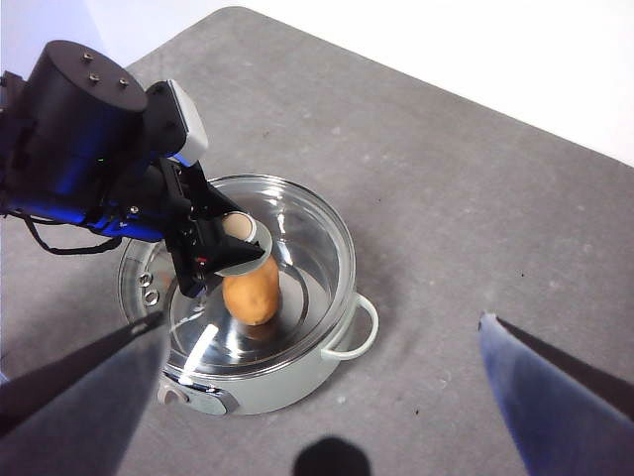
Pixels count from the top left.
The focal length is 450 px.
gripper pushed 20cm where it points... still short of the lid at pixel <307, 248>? yes
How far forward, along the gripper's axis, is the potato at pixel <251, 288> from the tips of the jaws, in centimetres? In the gripper's forward direction, the gap from the tips to the potato at pixel <251, 288> measures 31.4cm.
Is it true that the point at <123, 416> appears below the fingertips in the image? Yes.
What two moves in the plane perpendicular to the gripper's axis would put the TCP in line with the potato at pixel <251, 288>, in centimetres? The sideways and vertical offset from the gripper's axis to the potato at pixel <251, 288> is 7.9cm to the left and 15.4cm down.
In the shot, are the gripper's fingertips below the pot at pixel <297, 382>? No.
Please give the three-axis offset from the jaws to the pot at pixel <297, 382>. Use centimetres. Relative to the gripper's fingertips, the pot at pixel <297, 382> is positioned 2.7cm to the left, 22.6cm down and 25.0cm forward.
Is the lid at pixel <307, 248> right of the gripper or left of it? In this image, the lid at pixel <307, 248> sits on the gripper's left.
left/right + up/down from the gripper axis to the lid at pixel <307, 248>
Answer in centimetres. Aligning the claw with the lid at pixel <307, 248> in the tool frame takes 2.0cm to the left and 13.5cm down.
